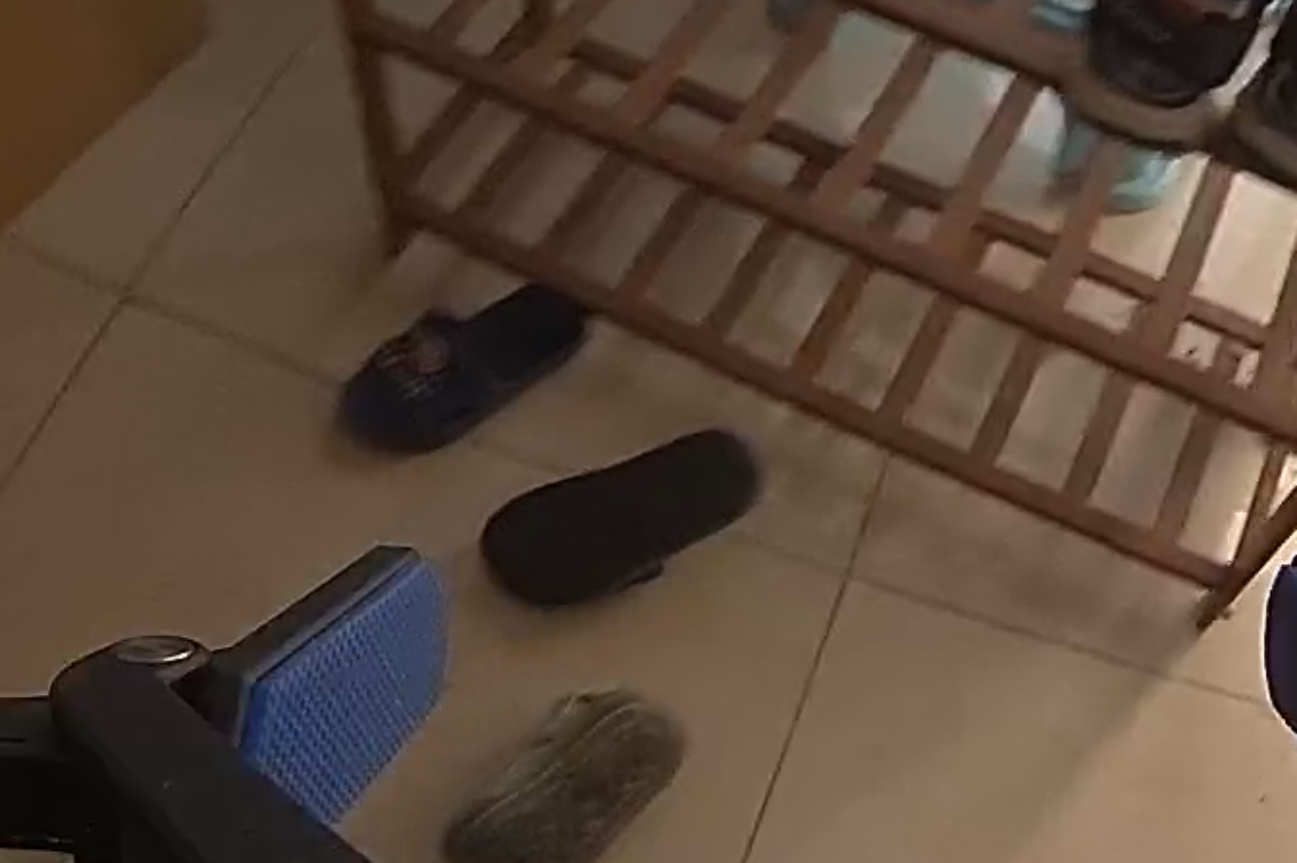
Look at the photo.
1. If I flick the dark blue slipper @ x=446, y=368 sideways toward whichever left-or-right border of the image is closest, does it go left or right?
left
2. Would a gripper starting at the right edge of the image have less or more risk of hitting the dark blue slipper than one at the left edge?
less
